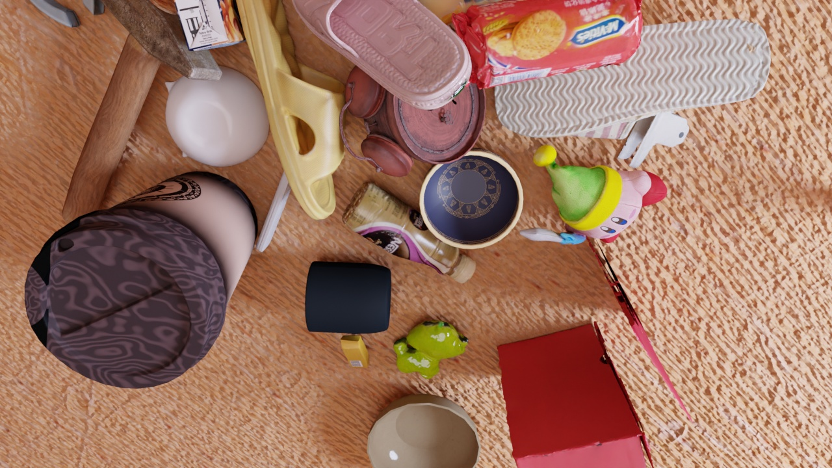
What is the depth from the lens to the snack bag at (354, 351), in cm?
76.3
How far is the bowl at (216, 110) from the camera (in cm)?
65.7
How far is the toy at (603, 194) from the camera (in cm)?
64.8
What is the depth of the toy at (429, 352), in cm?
77.2
